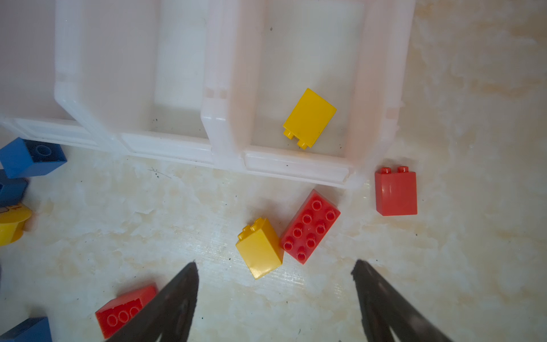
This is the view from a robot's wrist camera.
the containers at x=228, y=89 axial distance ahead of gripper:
77 millimetres.
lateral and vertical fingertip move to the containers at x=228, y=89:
Left: 30 millimetres, up: 71 millimetres.
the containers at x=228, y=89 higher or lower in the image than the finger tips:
Higher.
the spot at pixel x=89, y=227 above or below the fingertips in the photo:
Above.
